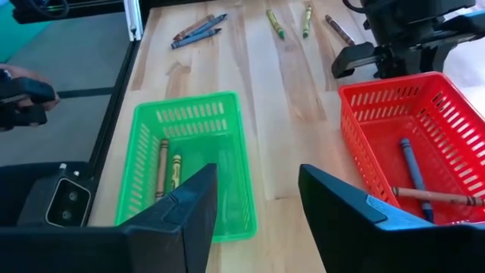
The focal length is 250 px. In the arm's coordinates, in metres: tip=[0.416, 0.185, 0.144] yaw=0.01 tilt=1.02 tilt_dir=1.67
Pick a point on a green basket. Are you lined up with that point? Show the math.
Green basket: at (192, 164)
Spot straight below the gripper: (274, 252)
Error right in the image ~ -0.085 m
Error up in the image ~ 0.094 m
Image right, in the arm's axes = (cos(yaw), sin(yaw)) = (cos(0.01), sin(0.01)) = (1.000, 0.010)
Image up, in the arm's axes = (-sin(yaw), cos(yaw)) = (-0.010, 1.000)
Move = error right * image right + error up * image up = -0.085 * (1.000, 0.010) + 0.094 * (-0.010, 1.000) = (-0.086, 0.093) m
Target = tip + move = (0.416, 0.185) + (-0.086, 0.093) = (0.330, 0.278) m
Length of the move = sqrt((-0.086)**2 + 0.093**2) = 0.127 m
Lined up (within 0.02 m)? 0.127 >= 0.02, so no
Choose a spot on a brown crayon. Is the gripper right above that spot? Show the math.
Brown crayon: at (439, 196)
Spot straight below the gripper: (274, 252)
Error right in the image ~ 0.151 m
Error up in the image ~ 0.038 m
Image right, in the arm's axes = (cos(yaw), sin(yaw)) = (cos(0.01), sin(0.01)) = (1.000, 0.010)
Image up, in the arm's axes = (-sin(yaw), cos(yaw)) = (-0.010, 1.000)
Move = error right * image right + error up * image up = 0.151 * (1.000, 0.010) + 0.038 * (-0.010, 1.000) = (0.151, 0.040) m
Target = tip + move = (0.416, 0.185) + (0.151, 0.040) = (0.567, 0.225) m
Length of the move = sqrt(0.151**2 + 0.040**2) = 0.156 m
Lined up (within 0.02 m)? 0.156 >= 0.02, so no
